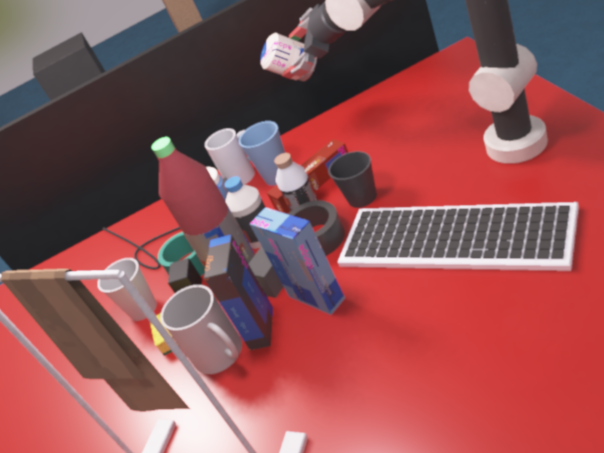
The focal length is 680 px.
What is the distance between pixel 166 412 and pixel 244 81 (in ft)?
2.924

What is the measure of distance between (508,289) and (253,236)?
46.7cm

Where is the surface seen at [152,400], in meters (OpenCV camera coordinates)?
(-0.184, 0.214, 0.829)

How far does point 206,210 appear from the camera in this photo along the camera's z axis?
107.3cm

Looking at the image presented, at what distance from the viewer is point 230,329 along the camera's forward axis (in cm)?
107.0

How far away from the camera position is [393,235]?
1.146 metres

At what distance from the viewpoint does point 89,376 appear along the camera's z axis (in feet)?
2.555

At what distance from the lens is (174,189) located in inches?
41.14

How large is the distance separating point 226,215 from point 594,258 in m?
0.553

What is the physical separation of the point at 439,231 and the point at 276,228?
0.281m

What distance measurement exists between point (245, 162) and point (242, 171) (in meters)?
0.020

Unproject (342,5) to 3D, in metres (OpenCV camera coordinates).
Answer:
(0.068, -0.376, 1.162)

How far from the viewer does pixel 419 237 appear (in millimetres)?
1116

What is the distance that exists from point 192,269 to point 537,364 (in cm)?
60.7

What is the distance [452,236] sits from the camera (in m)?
1.092

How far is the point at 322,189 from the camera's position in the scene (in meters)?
1.334

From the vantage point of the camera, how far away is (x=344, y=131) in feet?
4.786

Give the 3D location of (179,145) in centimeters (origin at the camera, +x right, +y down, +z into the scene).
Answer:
(-30.8, -20.4, 169.2)

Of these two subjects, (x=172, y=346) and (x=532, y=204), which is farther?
(x=532, y=204)
